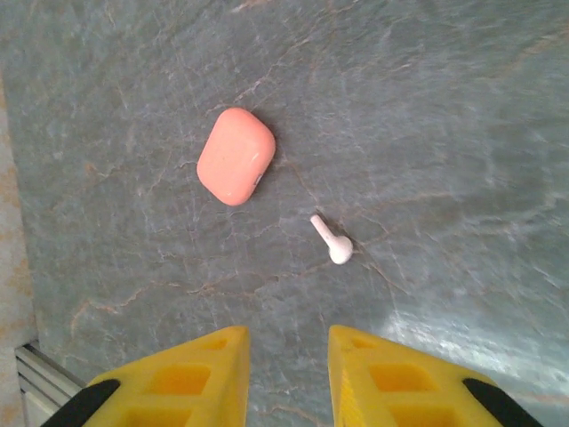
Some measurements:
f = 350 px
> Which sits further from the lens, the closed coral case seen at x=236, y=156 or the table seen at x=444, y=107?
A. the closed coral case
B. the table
A.
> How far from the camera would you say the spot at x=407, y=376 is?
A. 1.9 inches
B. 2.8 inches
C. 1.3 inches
B.
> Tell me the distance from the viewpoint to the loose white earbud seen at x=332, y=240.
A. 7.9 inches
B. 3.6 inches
A.
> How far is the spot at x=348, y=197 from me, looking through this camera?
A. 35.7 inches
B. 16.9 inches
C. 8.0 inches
C.
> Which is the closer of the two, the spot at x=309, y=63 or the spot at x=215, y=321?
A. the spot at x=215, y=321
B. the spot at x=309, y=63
B.
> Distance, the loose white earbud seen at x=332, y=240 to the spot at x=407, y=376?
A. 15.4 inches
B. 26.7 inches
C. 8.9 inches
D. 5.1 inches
D.
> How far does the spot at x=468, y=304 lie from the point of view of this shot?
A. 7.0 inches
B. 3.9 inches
A.
